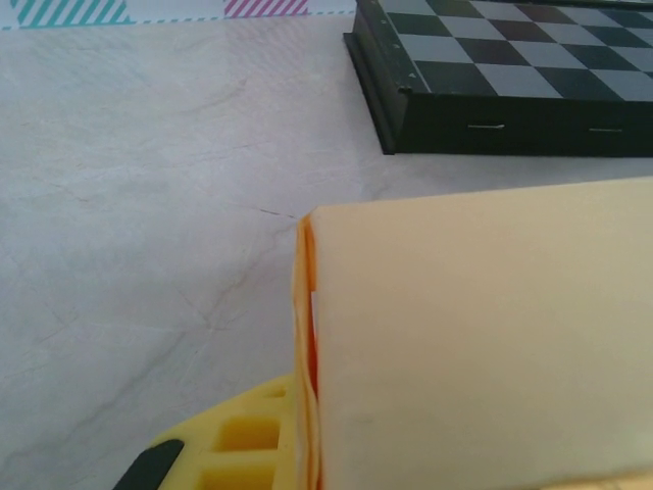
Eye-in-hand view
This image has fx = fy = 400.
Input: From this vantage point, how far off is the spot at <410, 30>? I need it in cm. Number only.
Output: 27.5
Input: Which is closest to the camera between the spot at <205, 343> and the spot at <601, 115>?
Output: spot at <205, 343>
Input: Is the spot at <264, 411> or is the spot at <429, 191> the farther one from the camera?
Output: spot at <429, 191>
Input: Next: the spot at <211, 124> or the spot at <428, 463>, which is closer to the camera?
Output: spot at <428, 463>
